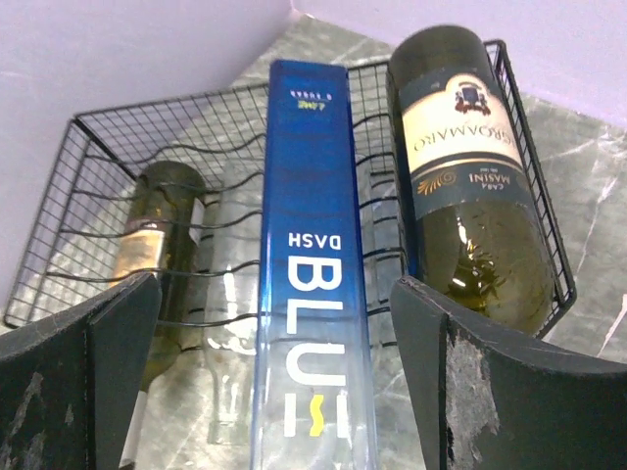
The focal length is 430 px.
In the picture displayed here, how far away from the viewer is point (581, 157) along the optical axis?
42.6 cm

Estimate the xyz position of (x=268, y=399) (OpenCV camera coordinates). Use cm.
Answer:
(-2.2, 7.9, 20.3)

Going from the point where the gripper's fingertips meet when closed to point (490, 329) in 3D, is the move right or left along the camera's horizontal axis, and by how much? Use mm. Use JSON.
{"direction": "right", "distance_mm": 52}

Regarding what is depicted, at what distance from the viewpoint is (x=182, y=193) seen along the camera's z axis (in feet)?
1.368

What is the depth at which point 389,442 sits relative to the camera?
0.342 meters

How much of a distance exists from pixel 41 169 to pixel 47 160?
1.3 cm

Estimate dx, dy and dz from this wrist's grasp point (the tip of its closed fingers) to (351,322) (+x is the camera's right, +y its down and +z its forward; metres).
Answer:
(0.033, 0.028, 0.077)

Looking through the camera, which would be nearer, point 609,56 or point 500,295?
point 500,295

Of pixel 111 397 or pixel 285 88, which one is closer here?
pixel 111 397

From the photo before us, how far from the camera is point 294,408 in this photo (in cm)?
20.2

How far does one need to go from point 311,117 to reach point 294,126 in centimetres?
1.5

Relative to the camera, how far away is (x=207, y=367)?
1.306 ft

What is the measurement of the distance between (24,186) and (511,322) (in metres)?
0.495

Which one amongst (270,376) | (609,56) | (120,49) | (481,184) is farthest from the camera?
(120,49)

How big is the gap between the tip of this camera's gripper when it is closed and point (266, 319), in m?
0.078

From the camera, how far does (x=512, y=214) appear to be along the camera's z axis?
0.740 ft

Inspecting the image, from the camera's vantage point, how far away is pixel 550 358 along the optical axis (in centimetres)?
7.4

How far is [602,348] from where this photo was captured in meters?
0.345

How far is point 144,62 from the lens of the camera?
49.4 cm

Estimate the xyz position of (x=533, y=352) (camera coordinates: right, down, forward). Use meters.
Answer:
(0.040, 0.021, 0.079)

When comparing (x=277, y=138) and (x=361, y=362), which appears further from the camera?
(x=277, y=138)

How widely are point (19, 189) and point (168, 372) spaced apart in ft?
0.879

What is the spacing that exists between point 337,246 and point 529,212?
0.103 meters

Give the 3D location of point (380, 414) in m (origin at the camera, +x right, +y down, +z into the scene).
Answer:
(0.055, 0.148, 0.352)

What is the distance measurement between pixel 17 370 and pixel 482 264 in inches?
7.97

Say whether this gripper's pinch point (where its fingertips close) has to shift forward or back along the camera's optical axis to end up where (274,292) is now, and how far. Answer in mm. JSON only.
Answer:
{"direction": "forward", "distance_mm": 80}

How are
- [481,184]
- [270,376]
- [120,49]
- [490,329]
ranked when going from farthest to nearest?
1. [120,49]
2. [481,184]
3. [270,376]
4. [490,329]
